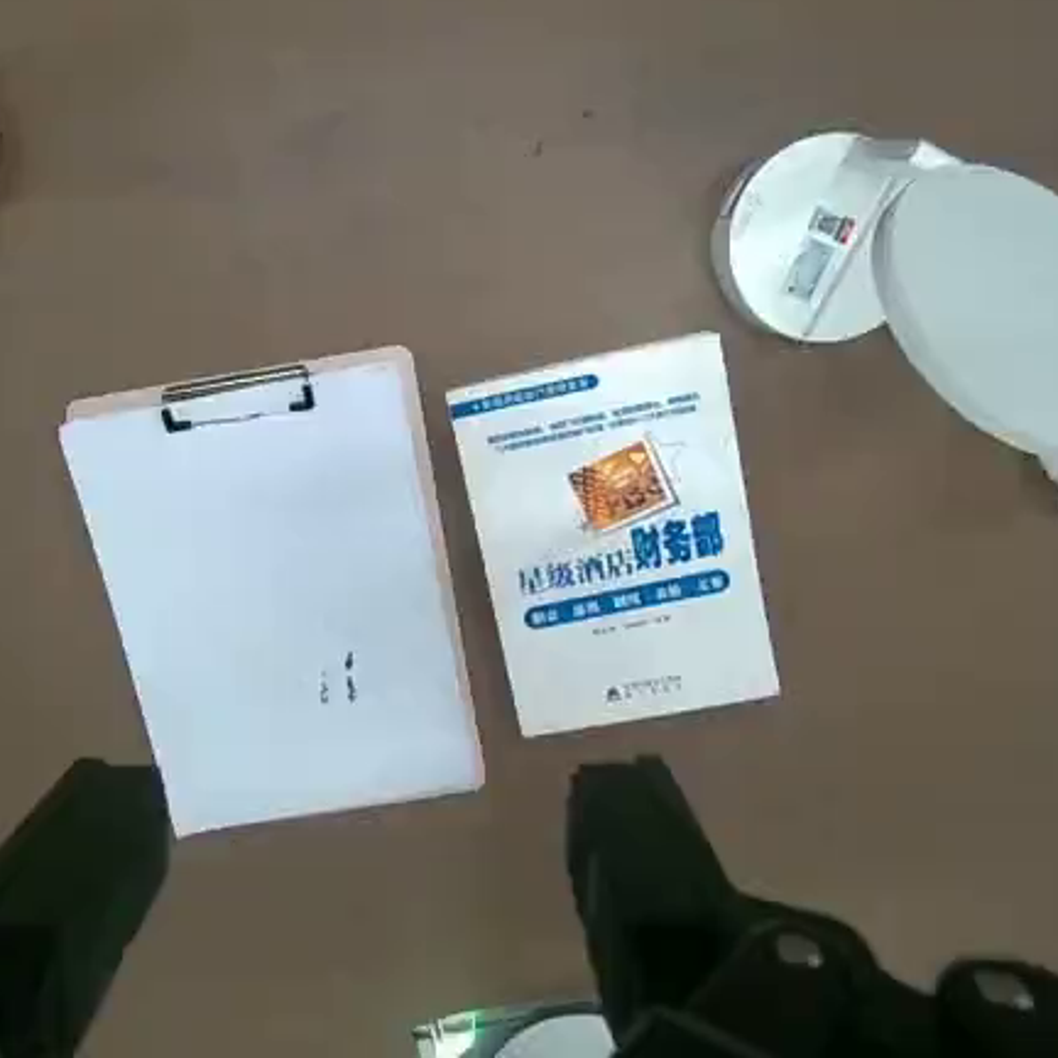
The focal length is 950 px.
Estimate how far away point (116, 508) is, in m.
0.60
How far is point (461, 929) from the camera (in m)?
0.68
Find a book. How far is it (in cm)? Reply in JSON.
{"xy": [603, 464], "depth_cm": 58.8}
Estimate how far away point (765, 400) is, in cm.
59.1
